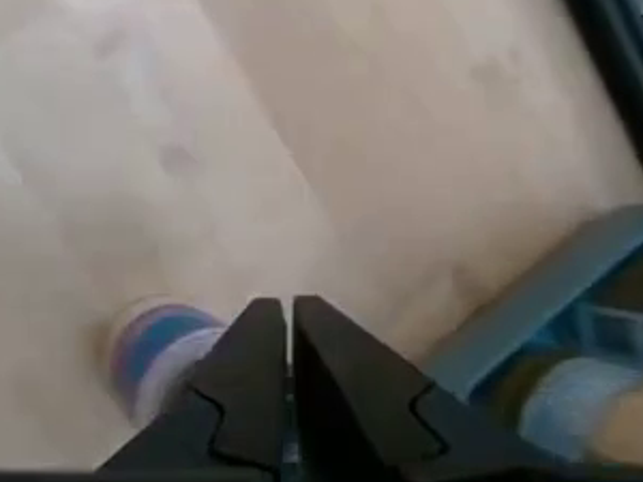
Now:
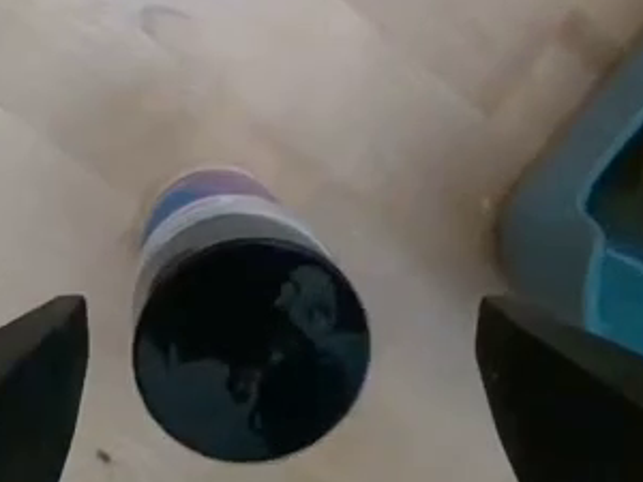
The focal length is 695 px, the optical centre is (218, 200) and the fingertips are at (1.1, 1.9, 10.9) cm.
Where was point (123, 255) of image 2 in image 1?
[85, 348]
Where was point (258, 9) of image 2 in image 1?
[252, 179]
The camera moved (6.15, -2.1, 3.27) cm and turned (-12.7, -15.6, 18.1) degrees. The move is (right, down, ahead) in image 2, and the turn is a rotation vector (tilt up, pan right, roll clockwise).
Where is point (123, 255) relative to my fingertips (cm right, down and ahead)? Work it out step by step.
Match in image 1: (85, 348)
Lens distortion: small
Corrected for the turn = (85, 348) rotated by (12.7, 15.6, -18.1) degrees = (301, 196)
Disparity in x = 301 - 123 = 178 px
Pixels from centre = 301 - 218 = 83 px
Depth = (focal length * move right - pixels from centre * move ahead) / disparity = (695 * 6.15 - 83 * 3.27) / 178 = (4274.25 - 271.41) / 178 = 4002.84 / 178 = 22.5 cm
Right of the camera = (x - centre x) * depth / focal length = (123 - 218) * 22.5 / 695 = -3.1 cm
Down from the camera = (y - centre y) * depth / focal length = (255 - 200) * 22.5 / 695 = 1.8 cm
From the fingertips = (right, down, depth) - fingertips = (-3.1, 1.8, 22.5) - (1.1, 1.9, 10.9) = (-4.2, -0.1, 11.6) cm
Between the fingers? no
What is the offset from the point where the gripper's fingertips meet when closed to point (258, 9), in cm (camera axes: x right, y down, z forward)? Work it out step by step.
Match in image 1: (252, 179)
Lens distortion: small
Corrected for the turn = (252, 179) rotated by (12.7, 15.6, -18.1) degrees = (416, -25)
Disparity in x = 416 - 258 = 158 px
Pixels from centre = 416 - 218 = 198 px
Depth = (focal length * move right - pixels from centre * move ahead) / disparity = (695 * 6.15 - 198 * 3.27) / 158 = (4274.25 - 647.46) / 158 = 3626.79 / 158 = 23.0 cm
Right of the camera = (x - centre x) * depth / focal length = (258 - 218) * 23.0 / 695 = 1.3 cm
Down from the camera = (y - centre y) * depth / focal length = (9 - 200) * 23.0 / 695 = -6.3 cm
From the fingertips = (right, down, depth) - fingertips = (1.3, -6.3, 23.0) - (1.1, 1.9, 10.9) = (0.2, -8.2, 12.1) cm
Between the fingers? no
